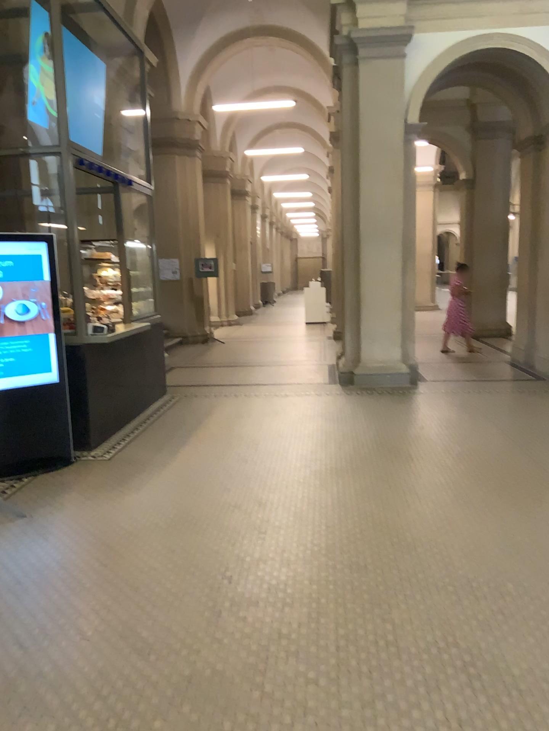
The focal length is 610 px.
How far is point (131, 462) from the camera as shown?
484 cm

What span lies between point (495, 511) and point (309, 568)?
132 centimetres

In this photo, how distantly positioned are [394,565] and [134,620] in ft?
4.20

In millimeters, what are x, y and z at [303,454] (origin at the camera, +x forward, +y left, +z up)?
(4910, -221, -731)

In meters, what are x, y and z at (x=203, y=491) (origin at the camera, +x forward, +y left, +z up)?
(4.18, 0.50, -0.88)

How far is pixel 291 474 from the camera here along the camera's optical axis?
4465 mm

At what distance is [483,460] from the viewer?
4.59 metres

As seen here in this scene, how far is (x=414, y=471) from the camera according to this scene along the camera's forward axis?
4.42 metres

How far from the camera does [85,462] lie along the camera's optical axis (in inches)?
193

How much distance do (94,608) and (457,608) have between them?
1610mm

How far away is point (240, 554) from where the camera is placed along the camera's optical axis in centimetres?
323

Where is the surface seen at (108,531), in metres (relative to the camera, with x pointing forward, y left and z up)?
(3.56, 0.98, -0.98)

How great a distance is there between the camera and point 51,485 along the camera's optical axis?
439cm

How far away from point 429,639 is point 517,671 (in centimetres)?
34

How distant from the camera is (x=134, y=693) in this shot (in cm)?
218

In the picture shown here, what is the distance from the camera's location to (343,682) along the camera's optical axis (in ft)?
7.22

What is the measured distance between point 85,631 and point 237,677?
2.40 feet
